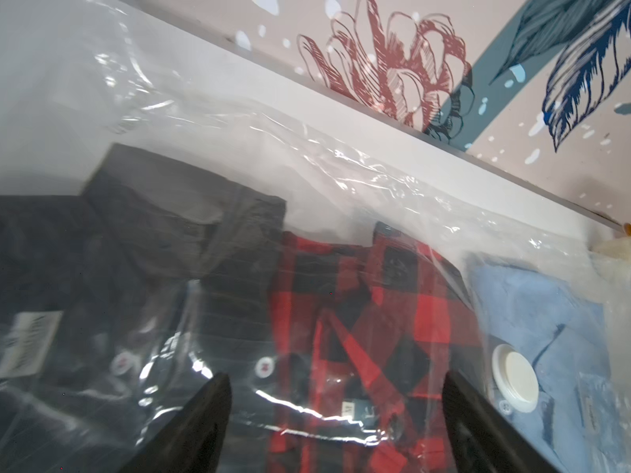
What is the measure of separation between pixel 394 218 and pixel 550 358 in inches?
9.55

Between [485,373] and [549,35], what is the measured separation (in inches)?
14.30

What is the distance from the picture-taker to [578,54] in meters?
0.298

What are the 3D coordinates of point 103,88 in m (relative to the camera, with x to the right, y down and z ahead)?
(-0.186, -0.122, 0.245)

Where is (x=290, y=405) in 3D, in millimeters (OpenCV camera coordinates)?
(-15, 103, 176)

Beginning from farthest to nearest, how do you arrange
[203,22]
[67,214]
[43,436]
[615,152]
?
[615,152]
[203,22]
[67,214]
[43,436]

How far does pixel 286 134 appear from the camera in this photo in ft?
0.956

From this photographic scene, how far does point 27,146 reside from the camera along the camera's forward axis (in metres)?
0.212

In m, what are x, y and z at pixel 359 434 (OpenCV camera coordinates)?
(0.031, 0.129, 0.185)

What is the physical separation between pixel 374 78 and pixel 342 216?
20.2 centimetres

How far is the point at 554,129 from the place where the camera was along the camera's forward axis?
385mm

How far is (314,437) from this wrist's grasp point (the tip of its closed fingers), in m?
0.110

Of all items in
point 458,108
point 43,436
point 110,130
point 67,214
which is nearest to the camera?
point 43,436

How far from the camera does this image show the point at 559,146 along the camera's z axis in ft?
1.335

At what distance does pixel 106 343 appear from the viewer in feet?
0.535

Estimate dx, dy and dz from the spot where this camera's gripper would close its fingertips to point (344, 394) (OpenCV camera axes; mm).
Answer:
(14, 56, 93)

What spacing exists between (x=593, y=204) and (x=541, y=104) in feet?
0.976

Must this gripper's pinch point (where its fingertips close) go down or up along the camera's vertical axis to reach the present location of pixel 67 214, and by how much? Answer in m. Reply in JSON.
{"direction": "up", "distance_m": 0.062}

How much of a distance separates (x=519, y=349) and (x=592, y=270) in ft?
0.879

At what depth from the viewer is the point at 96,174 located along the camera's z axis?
0.631 ft

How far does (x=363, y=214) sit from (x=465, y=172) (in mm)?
201

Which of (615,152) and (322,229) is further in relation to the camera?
(615,152)

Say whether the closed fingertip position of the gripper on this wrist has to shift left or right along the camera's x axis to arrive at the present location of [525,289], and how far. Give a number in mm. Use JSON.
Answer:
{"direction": "right", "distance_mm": 259}

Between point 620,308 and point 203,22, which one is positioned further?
point 620,308

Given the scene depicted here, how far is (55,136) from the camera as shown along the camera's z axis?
220 mm

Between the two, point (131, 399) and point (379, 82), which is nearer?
point (131, 399)

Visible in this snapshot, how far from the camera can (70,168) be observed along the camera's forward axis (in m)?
0.216
